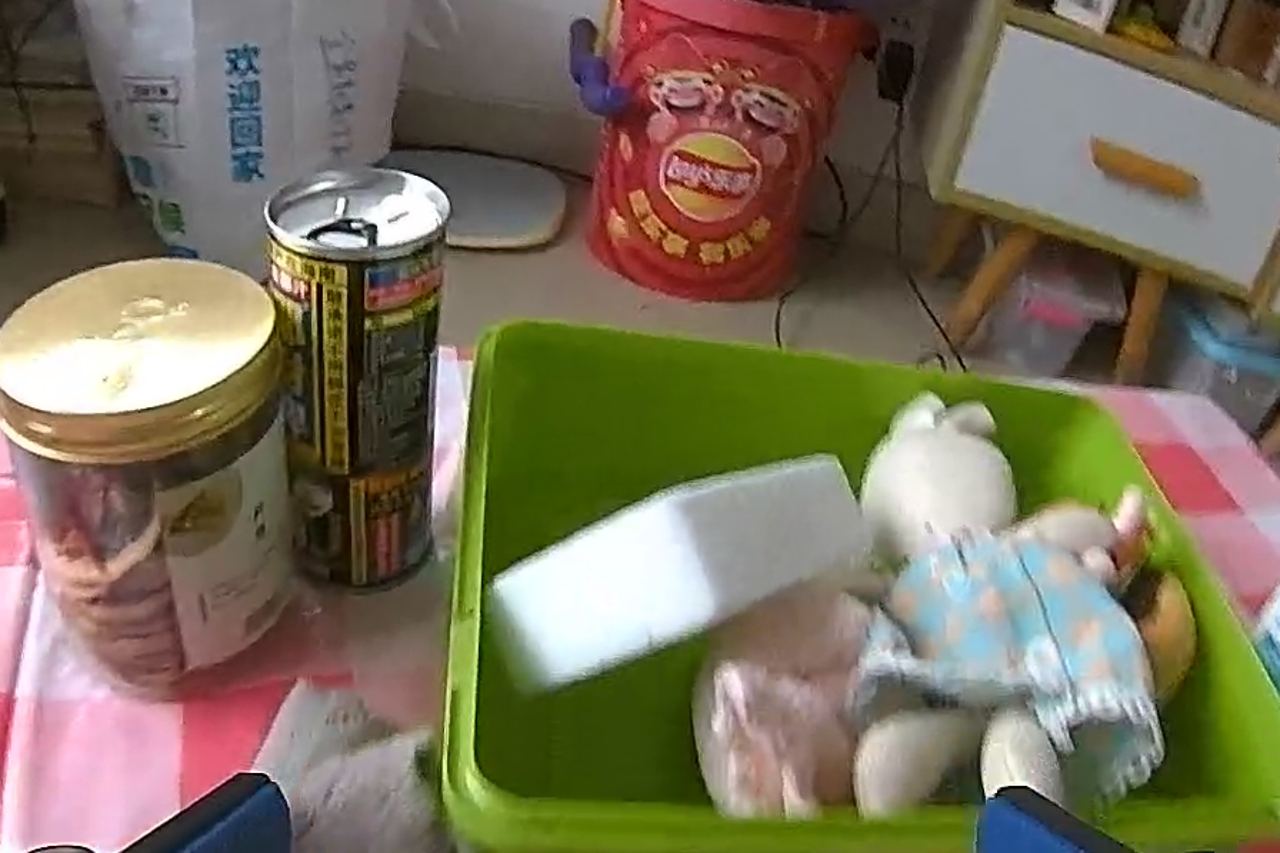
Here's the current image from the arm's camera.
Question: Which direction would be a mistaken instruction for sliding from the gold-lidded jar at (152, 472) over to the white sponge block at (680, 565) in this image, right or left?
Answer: Left

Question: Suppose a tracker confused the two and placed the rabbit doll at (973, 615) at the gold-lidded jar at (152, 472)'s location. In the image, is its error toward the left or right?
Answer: Left

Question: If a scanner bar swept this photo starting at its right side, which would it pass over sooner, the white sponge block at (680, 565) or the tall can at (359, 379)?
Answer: The white sponge block

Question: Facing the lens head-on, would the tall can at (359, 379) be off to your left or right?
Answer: Right

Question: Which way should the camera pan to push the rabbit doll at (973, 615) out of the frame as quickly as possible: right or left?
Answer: Left

